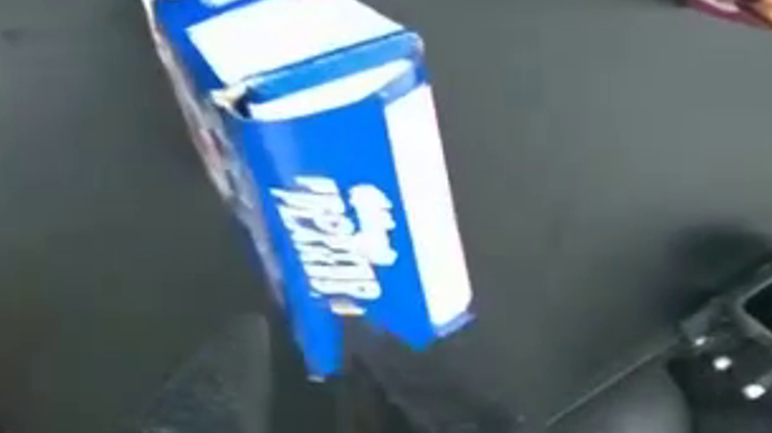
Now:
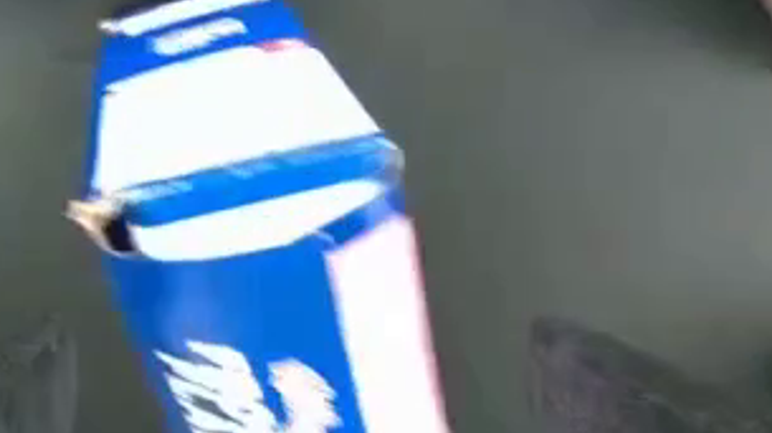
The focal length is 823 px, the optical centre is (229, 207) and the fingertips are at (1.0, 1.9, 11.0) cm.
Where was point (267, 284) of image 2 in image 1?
[347, 129]
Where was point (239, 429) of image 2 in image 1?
[328, 238]
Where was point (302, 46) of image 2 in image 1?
out of view
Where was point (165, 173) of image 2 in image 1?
[270, 67]
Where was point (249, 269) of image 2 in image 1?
[335, 120]
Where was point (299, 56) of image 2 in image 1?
out of view
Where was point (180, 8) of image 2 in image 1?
out of view
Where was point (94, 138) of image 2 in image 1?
[200, 57]
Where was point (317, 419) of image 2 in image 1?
[380, 224]
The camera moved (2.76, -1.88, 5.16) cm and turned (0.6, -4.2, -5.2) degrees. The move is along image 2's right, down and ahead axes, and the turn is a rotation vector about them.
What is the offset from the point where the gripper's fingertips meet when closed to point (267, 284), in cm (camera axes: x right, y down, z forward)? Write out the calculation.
Same point in image 1: (347, 129)
Lens distortion: small
Corrected for the turn = (347, 129) rotated by (-0.6, 4.2, 5.2) degrees = (415, 151)
Disparity in x = 415 - 267 = 148 px
Pixels from centre = 415 - 229 = 186 px
Depth = (focal length · move right - pixels from centre · move ahead) / disparity = (823 · 2.76 - 186 · 5.16) / 148 = (2271.48 - 959.76) / 148 = 1311.72 / 148 = 8.9 cm
Right of the camera = (x - centre x) · depth / focal length = (267 - 229) · 8.9 / 823 = 0.4 cm
Down from the camera = (y - centre y) · depth / focal length = (284 - 207) · 8.9 / 823 = 0.8 cm
From the fingertips = (right, down, depth) - fingertips = (0.4, 0.8, 8.9) - (1.0, 1.9, 11.0) = (-0.6, -1.1, -2.1) cm
Is that point where the fingertips would close? maybe
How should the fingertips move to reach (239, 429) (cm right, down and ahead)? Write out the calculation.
Same point in image 1: (328, 238)
Lens distortion: small
Corrected for the turn = (328, 238) rotated by (-0.6, 4.2, 5.2) degrees = (386, 259)
Disparity in y = 259 - 429 = -170 px
Pixels from centre = 259 - 207 = 52 px
Depth = (focal length · move down - pixels from centre · move ahead) / disparity = (823 · (-1.88) - 52 · 5.16) / (-170) = (-1547.24 - 268.32) / (-170) = -1815.56 / (-170) = 10.7 cm
Right of the camera = (x - centre x) · depth / focal length = (239 - 229) · 10.7 / 823 = 0.1 cm
Down from the camera = (y - centre y) · depth / focal length = (429 - 207) · 10.7 / 823 = 2.9 cm
From the fingertips = (right, down, depth) - fingertips = (0.1, 2.9, 10.7) - (1.0, 1.9, 11.0) = (-0.9, 1.0, -0.3) cm
Is that point where the fingertips would close? yes
